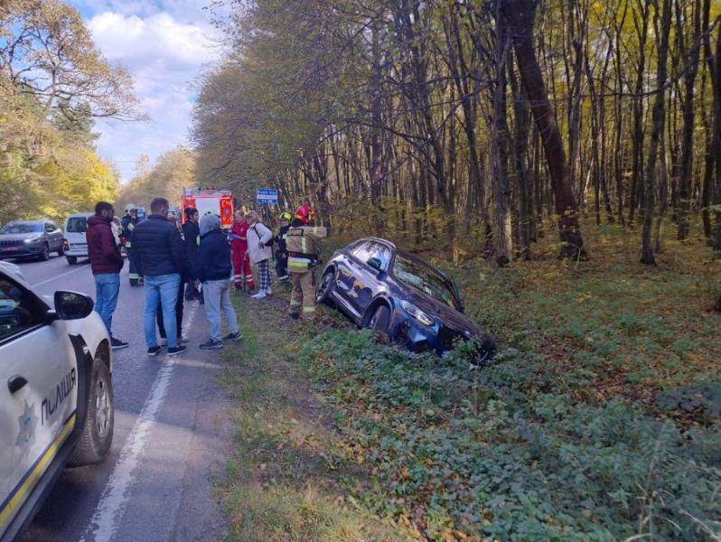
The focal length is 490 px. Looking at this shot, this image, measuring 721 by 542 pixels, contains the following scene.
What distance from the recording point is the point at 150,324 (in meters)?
6.71

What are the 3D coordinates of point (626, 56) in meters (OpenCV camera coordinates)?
(10.96, -8.83, 20.14)

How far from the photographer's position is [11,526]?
2.24 metres

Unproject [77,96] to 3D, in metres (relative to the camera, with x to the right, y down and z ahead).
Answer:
(-17.84, -11.01, 30.81)

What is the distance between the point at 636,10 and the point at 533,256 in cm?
1015

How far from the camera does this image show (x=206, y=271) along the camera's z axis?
685 cm

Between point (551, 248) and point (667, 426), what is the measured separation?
1100 cm

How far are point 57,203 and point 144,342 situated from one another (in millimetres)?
38836

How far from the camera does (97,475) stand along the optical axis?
3.70 metres

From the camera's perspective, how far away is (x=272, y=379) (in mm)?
5672

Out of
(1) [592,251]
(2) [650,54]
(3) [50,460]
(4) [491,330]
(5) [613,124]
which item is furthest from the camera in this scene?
(5) [613,124]

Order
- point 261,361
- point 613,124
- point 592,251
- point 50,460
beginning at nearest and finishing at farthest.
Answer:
point 50,460
point 261,361
point 592,251
point 613,124

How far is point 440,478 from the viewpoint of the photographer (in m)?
3.62

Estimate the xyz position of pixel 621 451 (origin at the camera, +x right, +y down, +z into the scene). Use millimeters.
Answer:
(1963, 1357, 3684)

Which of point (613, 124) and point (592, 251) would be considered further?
point (613, 124)

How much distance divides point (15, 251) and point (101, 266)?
17.9 meters

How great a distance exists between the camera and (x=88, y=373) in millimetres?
3639

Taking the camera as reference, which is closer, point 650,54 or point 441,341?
point 441,341

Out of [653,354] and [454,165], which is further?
[454,165]

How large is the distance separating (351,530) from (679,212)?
55.9 feet

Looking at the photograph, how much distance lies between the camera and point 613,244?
15742mm

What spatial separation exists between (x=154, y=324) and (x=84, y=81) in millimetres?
30276

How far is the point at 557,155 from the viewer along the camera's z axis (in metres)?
12.2
